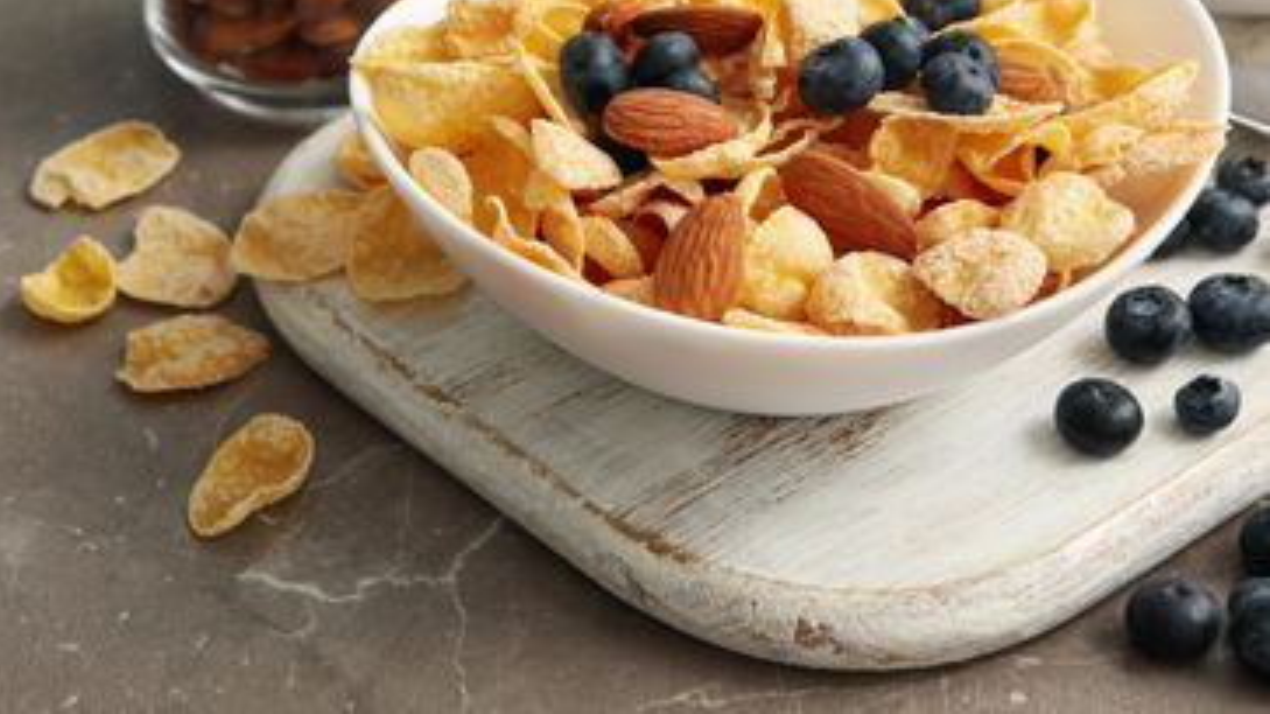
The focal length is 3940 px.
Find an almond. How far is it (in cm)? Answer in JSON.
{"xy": [848, 204], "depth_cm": 67.7}
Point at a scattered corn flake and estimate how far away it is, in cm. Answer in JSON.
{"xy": [190, 355], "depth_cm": 73.6}
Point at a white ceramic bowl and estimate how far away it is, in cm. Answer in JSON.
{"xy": [820, 362], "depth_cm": 65.5}
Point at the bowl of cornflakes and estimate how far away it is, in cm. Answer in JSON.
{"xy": [799, 141], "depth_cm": 69.1}
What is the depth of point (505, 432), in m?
0.699
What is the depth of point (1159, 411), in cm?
69.6
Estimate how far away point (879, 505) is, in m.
0.677
